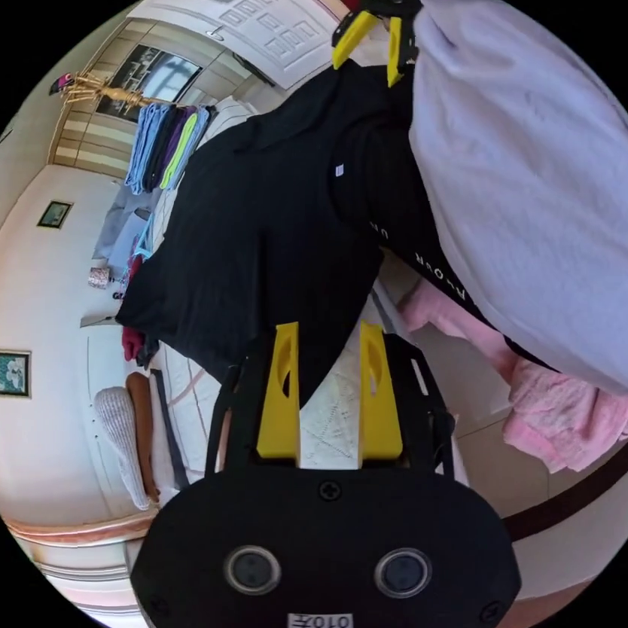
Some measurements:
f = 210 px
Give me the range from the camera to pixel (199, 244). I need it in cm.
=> 44.1 cm
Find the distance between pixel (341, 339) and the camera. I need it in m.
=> 0.239 m
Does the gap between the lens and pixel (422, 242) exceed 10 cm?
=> Yep
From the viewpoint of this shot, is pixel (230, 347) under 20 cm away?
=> Nope
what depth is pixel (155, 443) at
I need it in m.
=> 0.476 m
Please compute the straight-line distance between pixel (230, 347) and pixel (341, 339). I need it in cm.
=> 17.6 cm
